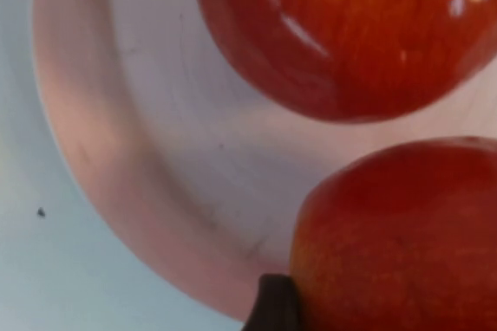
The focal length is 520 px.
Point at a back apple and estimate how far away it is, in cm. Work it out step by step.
Pixel: (357, 44)
Edge pixels: (225, 57), (493, 57)
Apparent size = 493 - 225 = 268 px
True size: about 5.7 cm
Distance from the camera = focal length * true size / apparent size = 520 * 5.7 / 268 = 11.1 cm
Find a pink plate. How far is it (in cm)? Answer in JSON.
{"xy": [150, 165], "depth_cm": 18.2}
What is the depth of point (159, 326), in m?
0.198
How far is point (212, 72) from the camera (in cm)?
17.5
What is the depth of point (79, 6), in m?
0.163
